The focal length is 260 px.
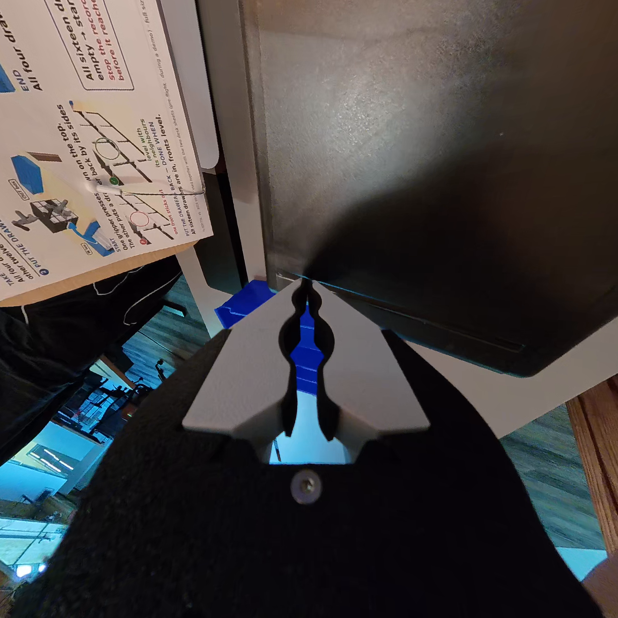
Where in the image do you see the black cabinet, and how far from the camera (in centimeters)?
(435, 167), 9.0 centimeters

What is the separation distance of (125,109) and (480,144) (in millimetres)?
264

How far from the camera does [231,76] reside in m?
0.286

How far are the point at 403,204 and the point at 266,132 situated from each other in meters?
0.063

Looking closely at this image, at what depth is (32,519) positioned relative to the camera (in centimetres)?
460.6

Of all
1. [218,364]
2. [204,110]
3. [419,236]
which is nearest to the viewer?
[218,364]

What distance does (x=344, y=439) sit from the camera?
0.074 meters

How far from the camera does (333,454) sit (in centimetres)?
104.4

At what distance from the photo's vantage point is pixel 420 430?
64mm

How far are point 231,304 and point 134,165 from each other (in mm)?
242

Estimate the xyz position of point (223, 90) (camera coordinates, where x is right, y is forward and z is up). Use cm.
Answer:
(-9.9, 29.9, 25.2)

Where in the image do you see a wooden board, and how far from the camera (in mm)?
(142,259), 295 mm

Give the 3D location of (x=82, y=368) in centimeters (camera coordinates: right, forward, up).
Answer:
(-96.7, 110.6, -25.5)

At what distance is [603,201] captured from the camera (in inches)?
3.11

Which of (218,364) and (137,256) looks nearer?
(218,364)

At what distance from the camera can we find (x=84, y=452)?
465.9cm

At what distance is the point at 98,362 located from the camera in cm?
170.6

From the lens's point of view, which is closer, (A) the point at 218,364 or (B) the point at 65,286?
(A) the point at 218,364
